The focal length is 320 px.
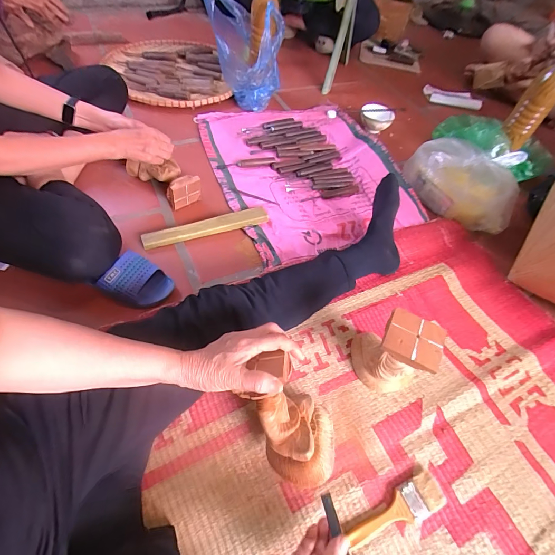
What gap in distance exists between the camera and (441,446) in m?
0.52

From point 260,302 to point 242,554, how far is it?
1.113 feet

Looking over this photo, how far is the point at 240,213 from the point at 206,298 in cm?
30.5

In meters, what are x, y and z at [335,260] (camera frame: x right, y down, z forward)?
(0.113, -0.032, 0.624)

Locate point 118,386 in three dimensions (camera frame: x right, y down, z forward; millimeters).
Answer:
(-183, 126, 372)

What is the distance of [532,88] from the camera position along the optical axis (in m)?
0.83

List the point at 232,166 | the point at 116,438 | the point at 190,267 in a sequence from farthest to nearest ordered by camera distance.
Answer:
the point at 232,166 > the point at 190,267 > the point at 116,438

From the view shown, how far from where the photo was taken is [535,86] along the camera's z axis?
81.7cm

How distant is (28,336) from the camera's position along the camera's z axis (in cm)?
31.6

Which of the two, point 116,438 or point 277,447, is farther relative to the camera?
point 277,447

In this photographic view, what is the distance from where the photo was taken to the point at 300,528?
17.40 inches

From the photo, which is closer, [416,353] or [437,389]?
[416,353]

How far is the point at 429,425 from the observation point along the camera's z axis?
538 mm

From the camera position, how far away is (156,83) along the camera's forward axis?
105.0cm

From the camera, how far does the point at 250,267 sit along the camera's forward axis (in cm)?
69.4

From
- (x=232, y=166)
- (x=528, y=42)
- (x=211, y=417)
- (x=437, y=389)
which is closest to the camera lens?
(x=211, y=417)

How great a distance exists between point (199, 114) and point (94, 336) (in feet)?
2.78

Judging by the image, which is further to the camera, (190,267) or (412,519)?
(190,267)

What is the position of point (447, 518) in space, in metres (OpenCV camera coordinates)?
(0.246, 0.350, 0.468)

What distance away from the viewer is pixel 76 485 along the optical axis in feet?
1.16

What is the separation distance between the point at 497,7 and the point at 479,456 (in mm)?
2182

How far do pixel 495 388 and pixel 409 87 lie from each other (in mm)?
1167

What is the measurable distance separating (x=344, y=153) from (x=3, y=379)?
0.90m
